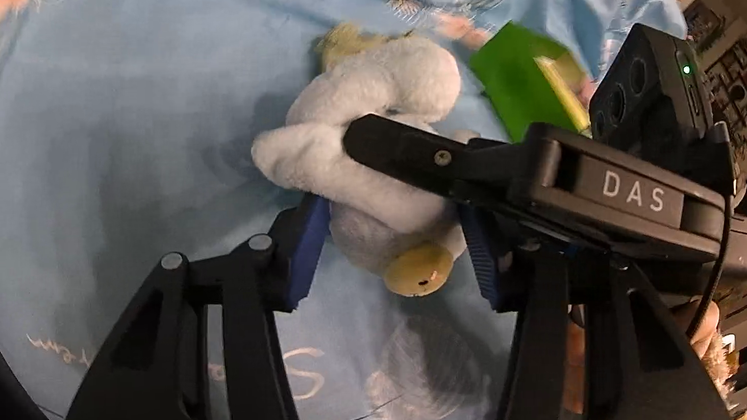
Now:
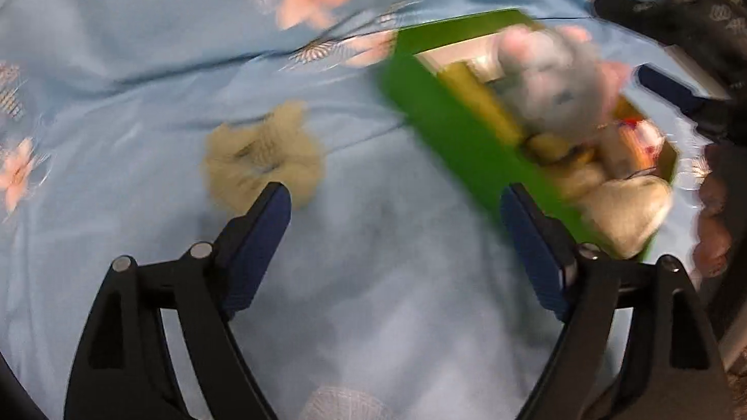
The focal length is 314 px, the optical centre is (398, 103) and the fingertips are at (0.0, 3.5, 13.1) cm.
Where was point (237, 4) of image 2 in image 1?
out of view
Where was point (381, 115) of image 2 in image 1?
[471, 81]
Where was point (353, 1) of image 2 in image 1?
out of view
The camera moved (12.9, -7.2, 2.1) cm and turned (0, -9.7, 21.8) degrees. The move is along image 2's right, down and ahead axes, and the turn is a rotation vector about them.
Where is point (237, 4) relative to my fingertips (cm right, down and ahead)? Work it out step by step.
Same point in image 1: out of view, so can't triangulate
Depth by eye ≈ 28.4 cm
Right of the camera ≈ -16.8 cm
Down from the camera ≈ -10.3 cm
Offset = (right, down, depth) - fingertips = (-16.8, -10.3, 28.4) - (0.0, 3.5, 13.1) = (-16.8, -13.8, 15.3) cm
Would closing now pinch that exact spot? no
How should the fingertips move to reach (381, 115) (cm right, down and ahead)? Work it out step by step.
Same point in image 1: (471, 81)
Lens distortion: small
Without the rotation = (471, 81) rotated by (0, 9.7, -21.8) degrees = (514, 43)
Disparity in x = 514 - 381 = 133 px
Pixels from centre = 514 - 398 = 116 px
Depth = (focal length · move right - pixels from centre · move ahead) / disparity = (314 · 12.9 - 116 · 2.1) / 133 = (4050.6 - 243.6) / 133 = 3807 / 133 = 28.6 cm
Right of the camera = (x - centre x) · depth / focal length = (381 - 398) · 28.6 / 314 = -1.5 cm
Down from the camera = (y - centre y) · depth / focal length = (115 - 103) · 28.6 / 314 = 1.1 cm
Offset = (right, down, depth) - fingertips = (-1.5, 1.1, 28.6) - (0.0, 3.5, 13.1) = (-1.5, -2.4, 15.5) cm
Would closing now pinch that exact spot? no
